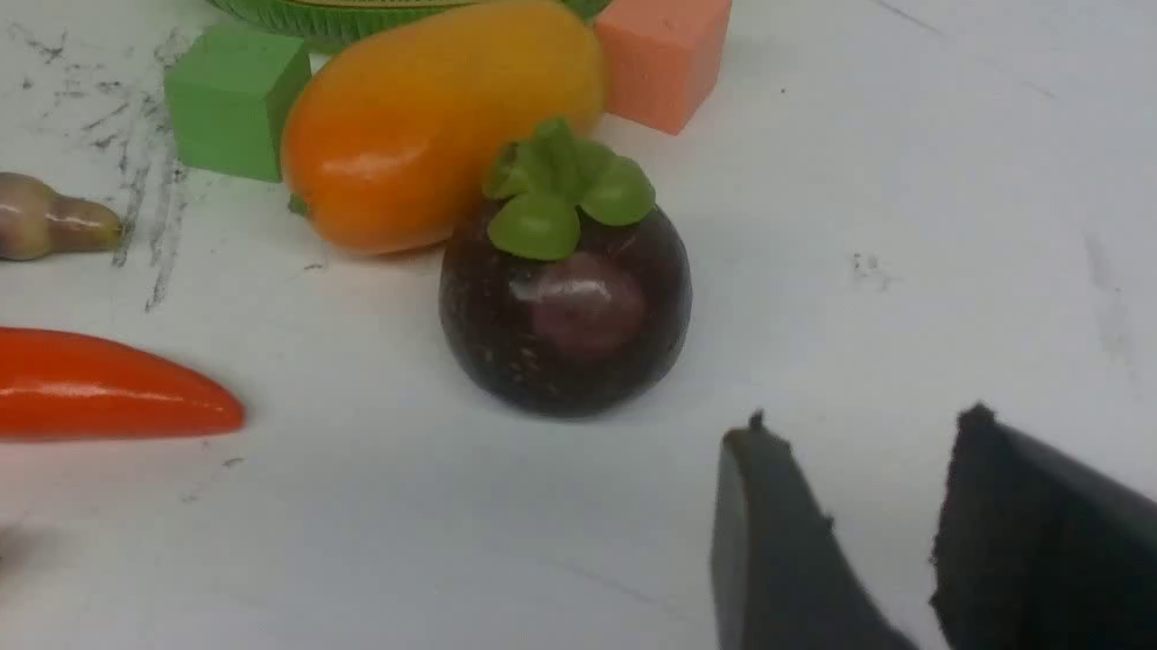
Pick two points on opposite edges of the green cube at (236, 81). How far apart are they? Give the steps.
Physical size ≈ 4.7 cm
Edges: (217, 171), (248, 28)
Size in pixels = √((248 - 217)² + (171 - 28)²) = 146 px
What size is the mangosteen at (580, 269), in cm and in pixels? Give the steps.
Physical size ≈ 6.5 cm
Edges: (503, 401), (640, 167)
Size in pixels = √((640 - 503)² + (401 - 167)²) = 271 px
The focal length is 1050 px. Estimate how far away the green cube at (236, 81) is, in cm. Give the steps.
Depth = focal length · physical size / size in pixels = 1050 · 4.7 / 146 = 33.8 cm
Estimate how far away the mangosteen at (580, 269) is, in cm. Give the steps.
Depth = focal length · physical size / size in pixels = 1050 · 6.5 / 271 = 25.2 cm
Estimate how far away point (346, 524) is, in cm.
25.2
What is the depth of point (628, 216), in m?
0.24
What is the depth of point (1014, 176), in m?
0.34
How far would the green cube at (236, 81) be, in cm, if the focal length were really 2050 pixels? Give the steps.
Depth = focal length · physical size / size in pixels = 2050 · 4.7 / 146 = 66.0 cm
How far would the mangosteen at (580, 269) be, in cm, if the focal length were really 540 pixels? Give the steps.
Depth = focal length · physical size / size in pixels = 540 · 6.5 / 271 = 13.0 cm
